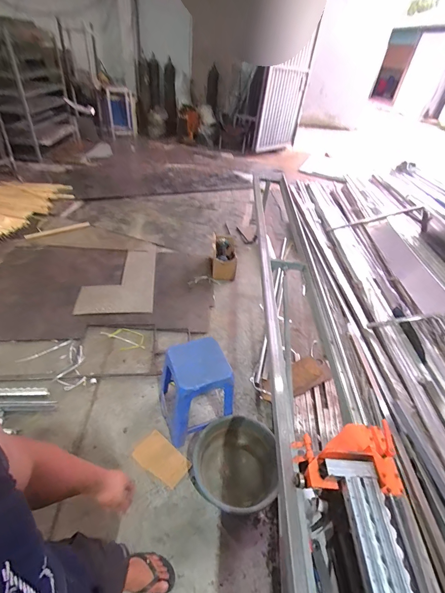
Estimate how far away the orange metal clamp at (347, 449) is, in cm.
80.4
